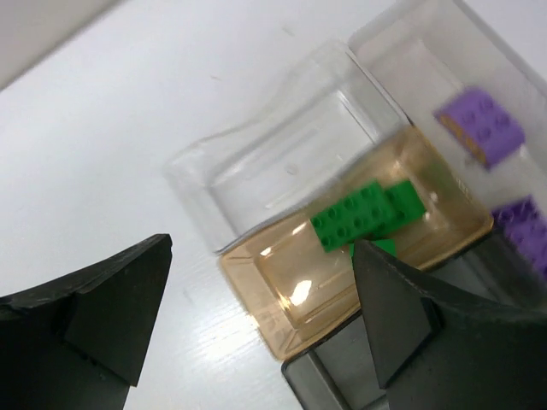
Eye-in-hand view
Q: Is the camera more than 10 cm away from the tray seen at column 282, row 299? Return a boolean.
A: True
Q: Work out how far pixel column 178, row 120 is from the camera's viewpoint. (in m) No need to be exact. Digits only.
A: 0.34
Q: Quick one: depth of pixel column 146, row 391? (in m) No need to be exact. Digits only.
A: 0.30
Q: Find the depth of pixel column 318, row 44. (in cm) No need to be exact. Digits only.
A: 32
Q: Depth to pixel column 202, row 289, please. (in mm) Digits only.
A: 308
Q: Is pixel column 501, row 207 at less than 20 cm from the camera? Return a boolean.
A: False
